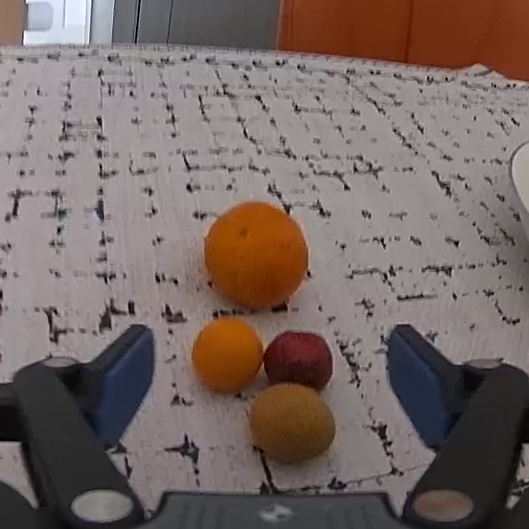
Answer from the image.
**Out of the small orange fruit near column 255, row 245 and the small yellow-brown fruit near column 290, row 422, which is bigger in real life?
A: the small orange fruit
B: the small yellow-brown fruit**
A

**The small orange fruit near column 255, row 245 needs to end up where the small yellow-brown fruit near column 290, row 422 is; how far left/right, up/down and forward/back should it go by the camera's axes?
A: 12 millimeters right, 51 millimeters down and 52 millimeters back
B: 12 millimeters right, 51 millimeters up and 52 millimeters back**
A

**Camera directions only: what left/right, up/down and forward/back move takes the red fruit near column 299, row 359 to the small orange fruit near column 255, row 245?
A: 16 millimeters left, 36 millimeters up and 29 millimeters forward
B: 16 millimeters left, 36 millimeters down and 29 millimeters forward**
A

